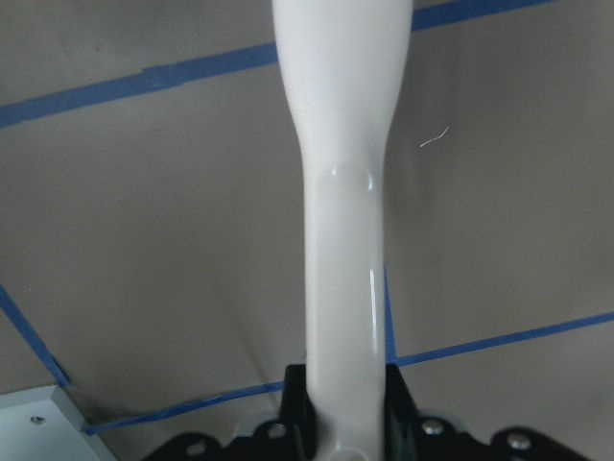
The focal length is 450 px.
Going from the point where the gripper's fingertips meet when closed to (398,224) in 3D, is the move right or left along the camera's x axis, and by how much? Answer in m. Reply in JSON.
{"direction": "right", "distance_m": 0.043}

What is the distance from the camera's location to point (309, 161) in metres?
0.126

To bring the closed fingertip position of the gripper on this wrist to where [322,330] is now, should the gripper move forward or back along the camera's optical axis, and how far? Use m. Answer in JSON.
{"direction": "back", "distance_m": 0.035}

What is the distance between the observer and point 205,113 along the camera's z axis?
0.227 m

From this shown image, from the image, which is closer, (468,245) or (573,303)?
(468,245)

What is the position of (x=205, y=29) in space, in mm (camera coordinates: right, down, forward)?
(-48, -94, 207)

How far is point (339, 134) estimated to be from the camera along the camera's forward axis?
0.394 feet

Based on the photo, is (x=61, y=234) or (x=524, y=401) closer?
(x=61, y=234)

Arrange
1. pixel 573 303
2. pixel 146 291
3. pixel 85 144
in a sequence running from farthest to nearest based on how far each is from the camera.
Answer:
pixel 573 303 > pixel 146 291 > pixel 85 144

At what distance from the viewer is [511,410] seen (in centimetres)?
39.0

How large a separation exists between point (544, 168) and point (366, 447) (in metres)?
0.213

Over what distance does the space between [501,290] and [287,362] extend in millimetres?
162

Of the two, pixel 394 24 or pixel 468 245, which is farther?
pixel 468 245

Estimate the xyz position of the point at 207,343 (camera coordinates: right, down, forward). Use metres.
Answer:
(-0.070, 0.077, 0.310)

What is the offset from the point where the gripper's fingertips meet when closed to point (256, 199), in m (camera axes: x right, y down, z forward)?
(-0.042, -0.077, 0.095)

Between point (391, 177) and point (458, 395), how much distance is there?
0.708 ft

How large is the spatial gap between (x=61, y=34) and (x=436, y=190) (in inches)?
8.25

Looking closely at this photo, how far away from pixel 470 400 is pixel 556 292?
12.1cm

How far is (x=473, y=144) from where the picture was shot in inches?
9.94

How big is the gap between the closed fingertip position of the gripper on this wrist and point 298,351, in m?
0.167

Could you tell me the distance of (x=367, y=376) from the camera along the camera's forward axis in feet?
0.410

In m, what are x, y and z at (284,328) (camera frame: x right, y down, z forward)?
(-0.017, 0.067, 0.311)

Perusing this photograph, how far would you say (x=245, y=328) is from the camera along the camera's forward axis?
30.7 centimetres

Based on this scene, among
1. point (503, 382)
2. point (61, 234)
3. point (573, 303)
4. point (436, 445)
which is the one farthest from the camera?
point (503, 382)

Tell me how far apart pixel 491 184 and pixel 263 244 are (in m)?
0.142

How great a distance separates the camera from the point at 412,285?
303 millimetres

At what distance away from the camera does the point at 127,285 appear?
27.7 centimetres
